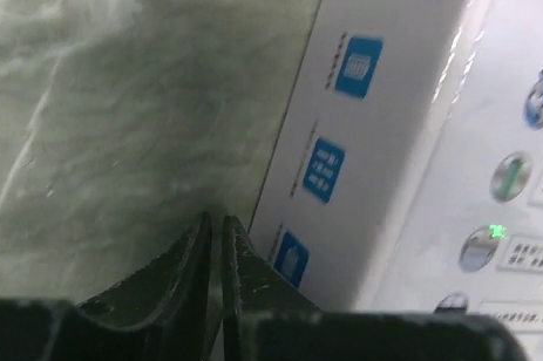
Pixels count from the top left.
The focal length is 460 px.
**what sideways move puts the gripper in line with the box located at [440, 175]?
A: right: 5.3 cm B: left: 5.3 cm**
A

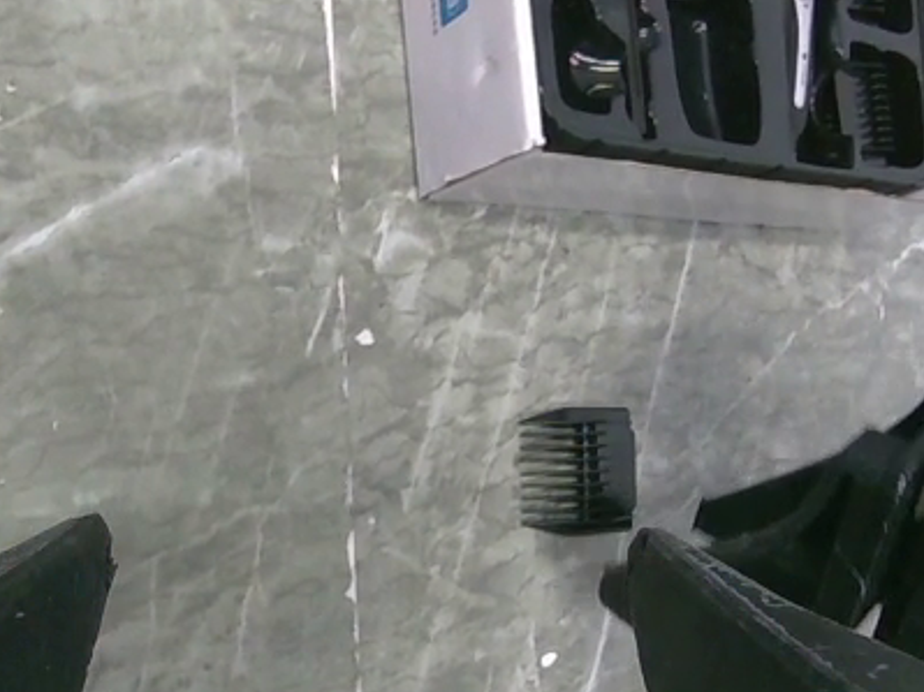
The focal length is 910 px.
**what sideways move puts the gripper in line with the white box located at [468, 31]?
A: right: 2.4 cm B: left: 2.4 cm**
A

